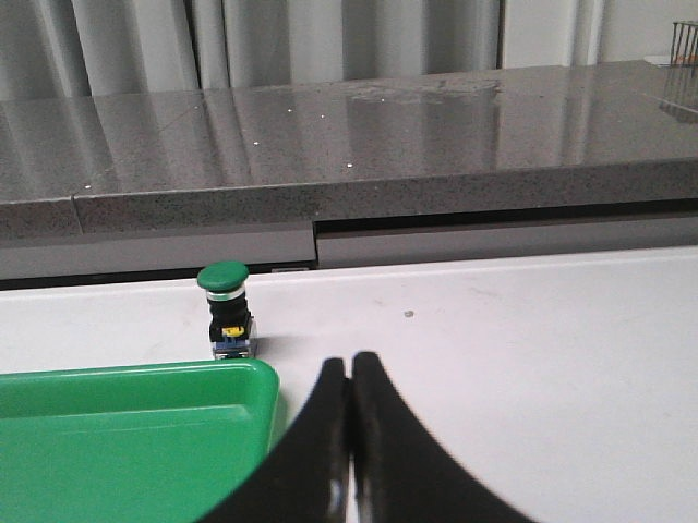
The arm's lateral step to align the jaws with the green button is 9.7 cm left.
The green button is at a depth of 39.9 cm.
